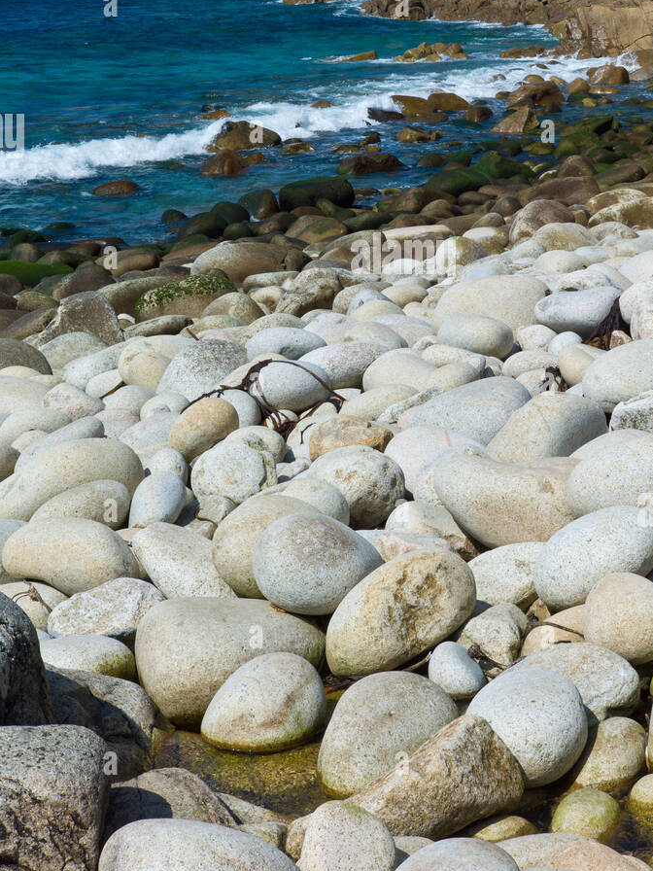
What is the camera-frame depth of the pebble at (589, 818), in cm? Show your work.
Edge pixels: (555, 807), (619, 821)
Real size across the view: about 20.0 cm
Apparent size = sqrt((619 - 555)^2 + (821 - 807)^2) = 66 px
Focal length: about 1040 px
Distance = focal length * real size / apparent size = 1040 * 20.0 / 66 = 315.2 cm
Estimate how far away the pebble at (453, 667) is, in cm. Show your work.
Edge pixels: (434, 649), (477, 692)
Real size across the view: about 21.7 cm
Apparent size = sqrt((477 - 434)^2 + (692 - 649)^2) = 61 px
Distance = focal length * real size / apparent size = 1040 * 21.7 / 61 = 370.0 cm
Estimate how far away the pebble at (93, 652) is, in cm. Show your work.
Edge pixels: (39, 646), (135, 661)
Real size across the view: about 37.2 cm
Apparent size = sqrt((135 - 39)^2 + (661 - 646)^2) = 97 px
Distance = focal length * real size / apparent size = 1040 * 37.2 / 97 = 398.8 cm
